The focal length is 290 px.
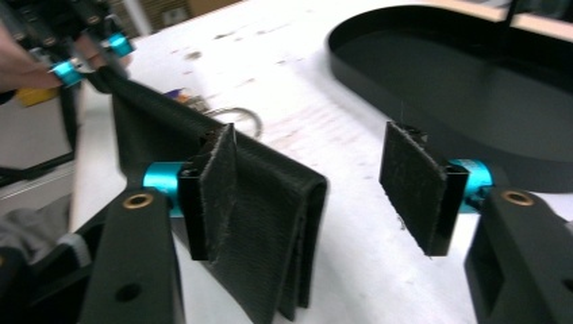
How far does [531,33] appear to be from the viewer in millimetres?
267

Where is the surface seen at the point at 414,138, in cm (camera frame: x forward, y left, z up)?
(8.1, -3.5, 0.6)

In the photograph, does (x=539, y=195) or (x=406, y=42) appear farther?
(x=406, y=42)

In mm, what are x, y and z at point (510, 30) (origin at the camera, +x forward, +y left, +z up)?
(276, -212, 124)

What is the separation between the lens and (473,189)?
75 millimetres

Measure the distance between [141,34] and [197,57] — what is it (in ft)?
6.602

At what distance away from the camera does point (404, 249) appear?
0.588ft

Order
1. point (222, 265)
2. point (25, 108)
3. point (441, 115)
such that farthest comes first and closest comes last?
1. point (25, 108)
2. point (441, 115)
3. point (222, 265)

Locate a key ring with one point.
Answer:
[235, 115]

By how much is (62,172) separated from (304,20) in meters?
1.449

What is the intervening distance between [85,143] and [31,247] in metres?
0.150

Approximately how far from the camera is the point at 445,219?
0.236 feet

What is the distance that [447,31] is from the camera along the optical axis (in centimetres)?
33.9

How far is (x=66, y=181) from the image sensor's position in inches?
52.41

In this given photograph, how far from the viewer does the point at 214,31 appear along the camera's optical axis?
512 mm

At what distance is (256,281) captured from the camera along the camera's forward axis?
0.478 feet

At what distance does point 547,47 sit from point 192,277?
0.352m

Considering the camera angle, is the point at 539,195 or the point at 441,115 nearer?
the point at 539,195
